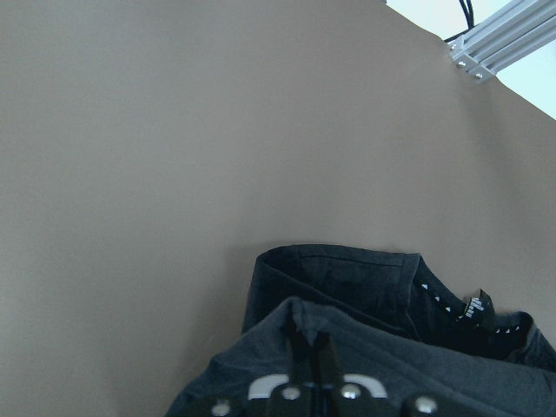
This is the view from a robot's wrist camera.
what depth is pixel <97, 347> at
Report lengths in cm. Round it.
Answer: Approx. 29 cm.
what depth is pixel <109, 352> at
Report lengths in cm. Round it.
Answer: Approx. 29 cm.
what depth is pixel <233, 148> at
Report lengths in cm. Round it.
Answer: Approx. 37 cm.
what depth is pixel <423, 156> at
Report lengths in cm. Round it.
Answer: Approx. 48 cm.
what depth is pixel <313, 243> at
Report lengths in cm. Round it.
Answer: Approx. 39 cm.
what depth is pixel <101, 91> at
Report lengths in cm. Round it.
Answer: Approx. 33 cm.
Could you estimate how far pixel <186, 376> is from the camera? Report lengths in cm. Round it.
Answer: Approx. 31 cm.
